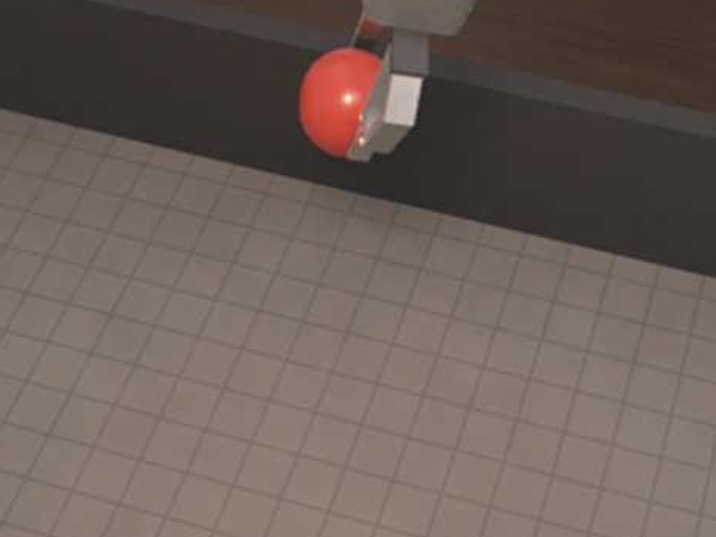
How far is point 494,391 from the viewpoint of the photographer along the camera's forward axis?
95.5 centimetres

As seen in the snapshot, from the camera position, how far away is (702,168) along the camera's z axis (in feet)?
2.961

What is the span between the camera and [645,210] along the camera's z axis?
959 mm

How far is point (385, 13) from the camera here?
693mm

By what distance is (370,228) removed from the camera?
104.3 cm
